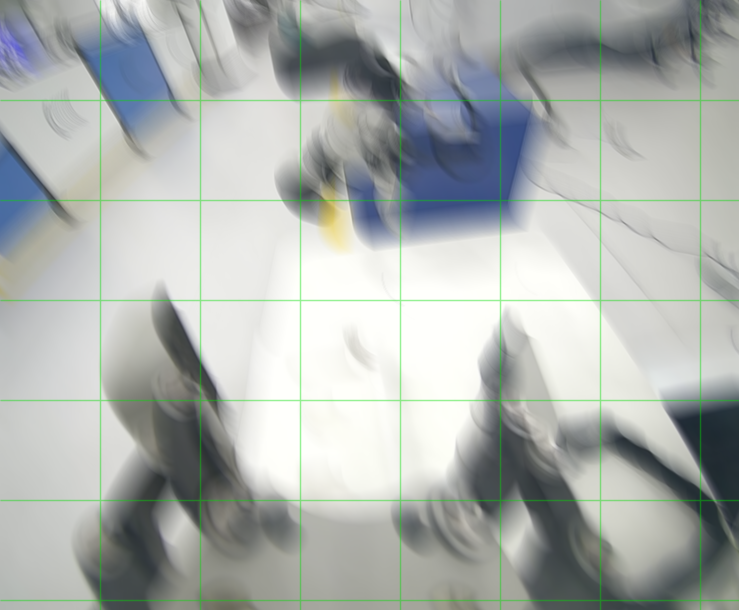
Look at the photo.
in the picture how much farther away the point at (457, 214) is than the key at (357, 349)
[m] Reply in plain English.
By about 0.291 m.
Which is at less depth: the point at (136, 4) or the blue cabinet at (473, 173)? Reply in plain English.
The blue cabinet at (473, 173) is nearer the lens.
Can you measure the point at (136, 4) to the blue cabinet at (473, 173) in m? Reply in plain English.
The distance is about 6.495 m.
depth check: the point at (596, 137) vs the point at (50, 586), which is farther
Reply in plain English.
the point at (596, 137)
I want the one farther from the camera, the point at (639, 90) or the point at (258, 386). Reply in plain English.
Looks like the point at (639, 90).
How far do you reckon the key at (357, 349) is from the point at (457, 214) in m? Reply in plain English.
It's about 0.481 m.
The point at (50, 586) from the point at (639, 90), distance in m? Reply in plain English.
~4.852 m
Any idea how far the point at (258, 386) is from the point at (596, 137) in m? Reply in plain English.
About 2.825 m apart.
